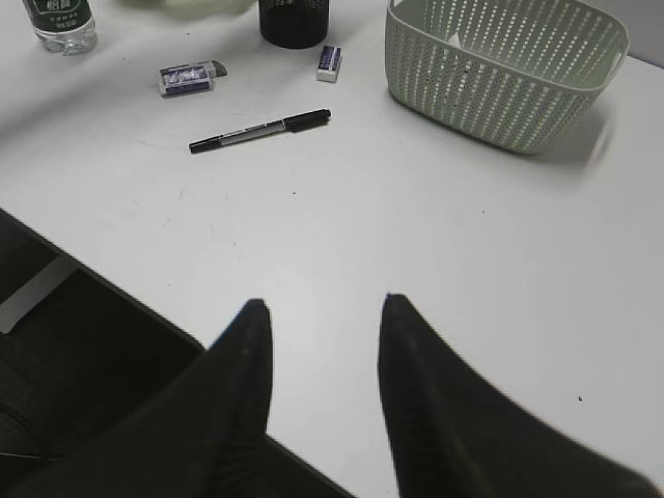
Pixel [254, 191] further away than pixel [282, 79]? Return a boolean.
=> False
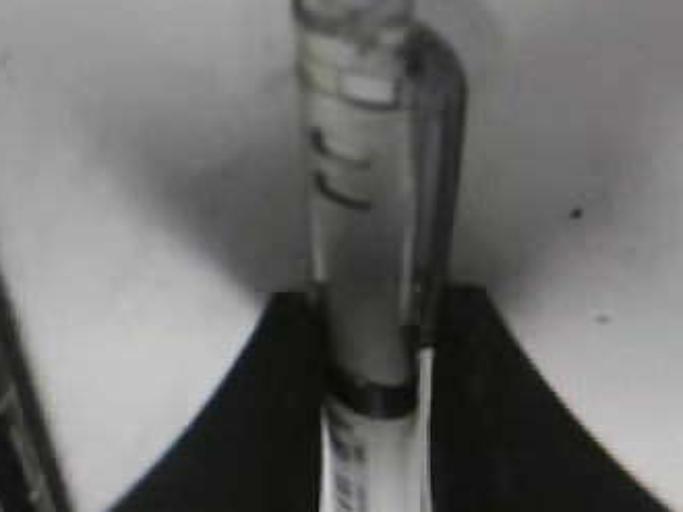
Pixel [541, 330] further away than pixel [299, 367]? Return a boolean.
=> True
